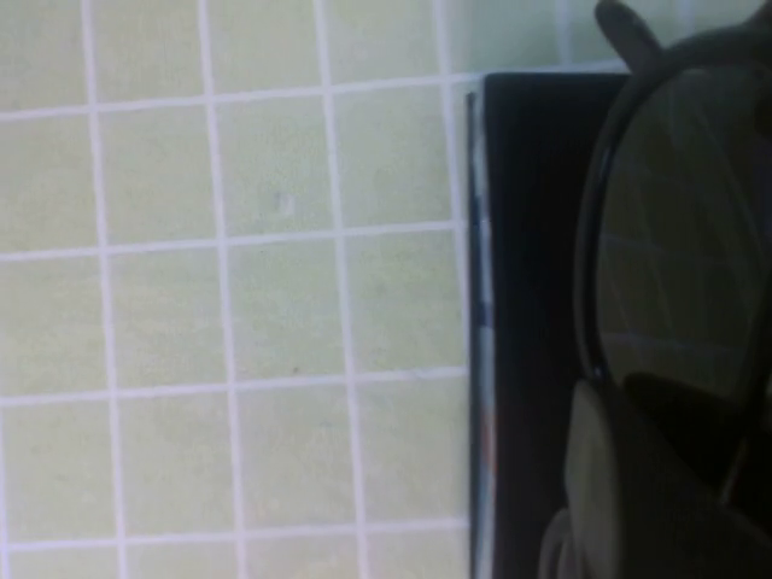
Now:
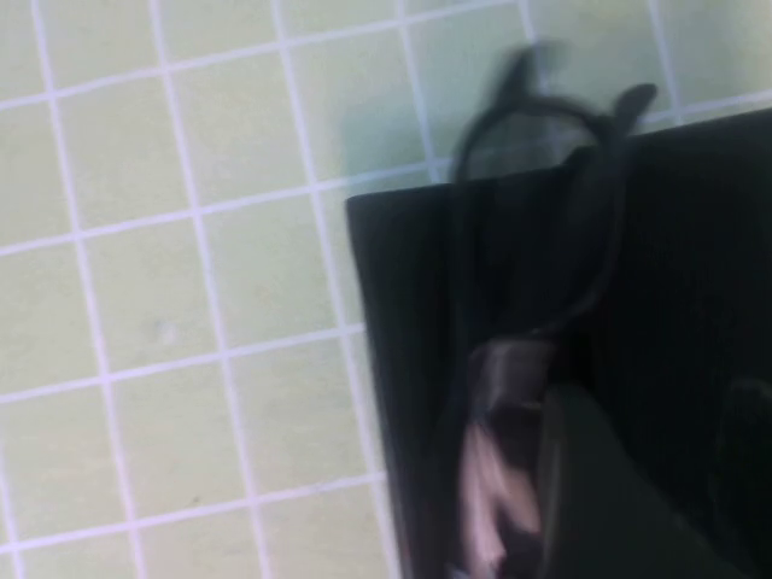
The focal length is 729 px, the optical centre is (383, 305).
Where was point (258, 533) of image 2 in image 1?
[353, 409]
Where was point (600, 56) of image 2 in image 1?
out of view
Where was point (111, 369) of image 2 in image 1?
[229, 234]
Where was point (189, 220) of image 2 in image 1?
[320, 97]
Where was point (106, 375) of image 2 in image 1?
[223, 239]
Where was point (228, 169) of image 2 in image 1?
[364, 51]
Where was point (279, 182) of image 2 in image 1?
[413, 70]
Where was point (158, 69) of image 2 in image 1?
out of view
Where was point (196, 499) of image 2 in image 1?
[296, 369]
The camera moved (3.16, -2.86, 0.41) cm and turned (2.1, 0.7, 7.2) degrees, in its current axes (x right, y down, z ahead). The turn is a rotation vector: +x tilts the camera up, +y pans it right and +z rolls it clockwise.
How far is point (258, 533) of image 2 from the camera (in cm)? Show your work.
Match in image 1: (353, 409)
Lens distortion: small
With the camera's turn undone = (353, 409) rotated by (-2.1, -0.7, -7.2) degrees = (359, 440)
Parallax in x = 359 − 258 = 101 px
Pixels from centre = 359 − 383 = -24 px
Depth = (focal length × move right − pixels from centre × move ahead) / parallax = (729 × 3.16 − (-24) × 0.41) / 101 = (2303.64 − (-9.84)) / 101 = 2313.48 / 101 = 22.9 cm
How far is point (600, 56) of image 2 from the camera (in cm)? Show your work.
Match in image 1: out of view, so can't triangulate
Depth by eye ≈ 23.8 cm
